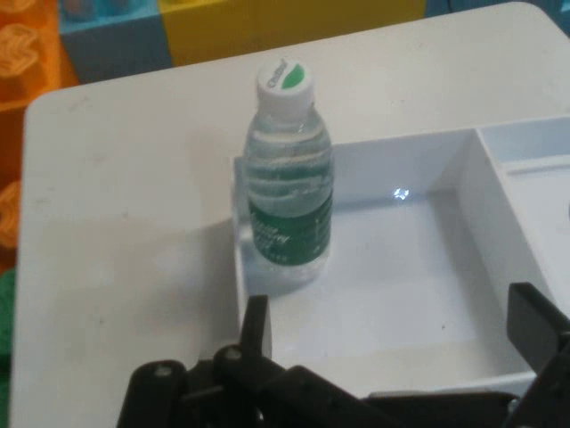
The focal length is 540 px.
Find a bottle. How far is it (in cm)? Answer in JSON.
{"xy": [288, 153], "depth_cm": 32.2}
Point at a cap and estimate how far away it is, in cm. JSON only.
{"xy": [286, 97], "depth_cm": 29.0}
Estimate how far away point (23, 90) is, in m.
0.71
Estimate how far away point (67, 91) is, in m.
0.57
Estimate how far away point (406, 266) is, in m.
0.43
